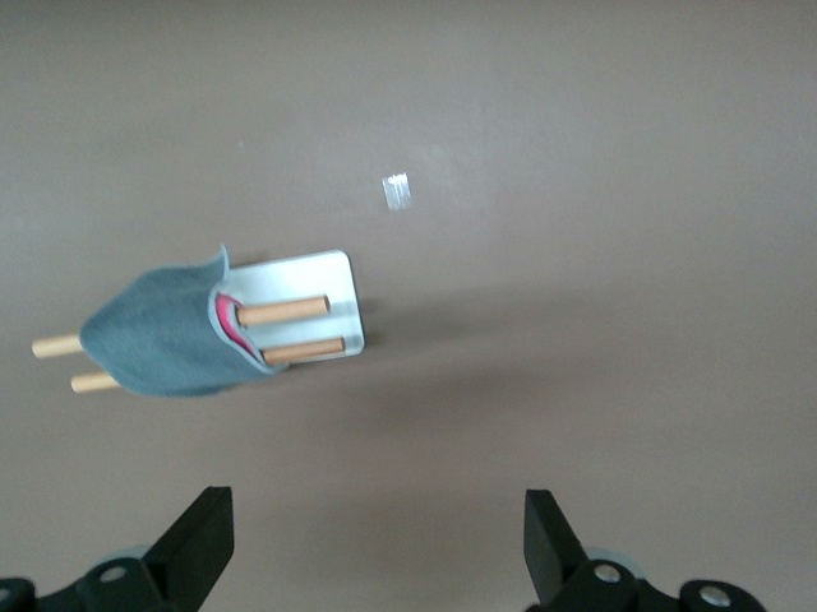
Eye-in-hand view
From the camera's perspective, if the gripper moves sideways to knock the wooden rod at pixel (97, 381) aside, is the gripper side closest to the wooden rod at pixel (97, 381) its right or left? left
Which half of the photo could you skip when looking for the part of the cloth at pixel (160, 338), right or left? right
